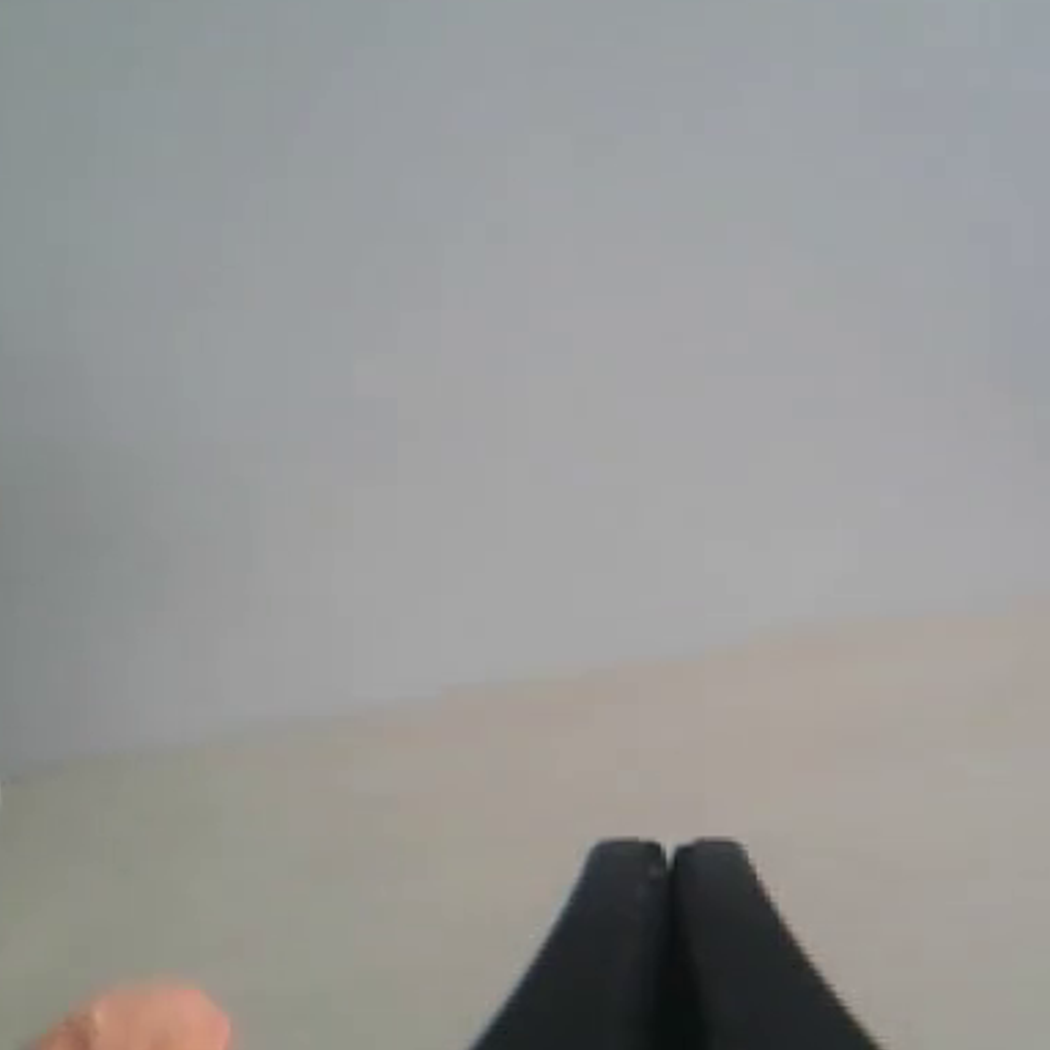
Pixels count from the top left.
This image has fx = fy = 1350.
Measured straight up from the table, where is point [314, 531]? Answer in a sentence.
Relative to the table, the height of point [314, 531] is 10.4 cm.

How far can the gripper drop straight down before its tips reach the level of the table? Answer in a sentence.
To bring its tips level with the table, the hand must descend 23.6 cm.

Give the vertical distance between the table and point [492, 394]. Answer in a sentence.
Measured up from the table, point [492, 394] is at 16.1 cm.

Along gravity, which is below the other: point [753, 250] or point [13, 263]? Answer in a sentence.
The one that's lower is point [753, 250].

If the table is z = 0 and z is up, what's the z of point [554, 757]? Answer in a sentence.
Measured up from the table, point [554, 757] is at 0.0 cm.

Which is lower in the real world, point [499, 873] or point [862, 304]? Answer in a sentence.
The one that's lower is point [499, 873].

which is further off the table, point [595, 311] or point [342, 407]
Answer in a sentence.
Of point [595, 311] and point [342, 407], point [595, 311] is higher.

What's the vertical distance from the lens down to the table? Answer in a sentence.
The camera is 31.0 cm above the table.

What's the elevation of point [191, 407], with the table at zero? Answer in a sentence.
Point [191, 407] is 17.4 cm above the table.

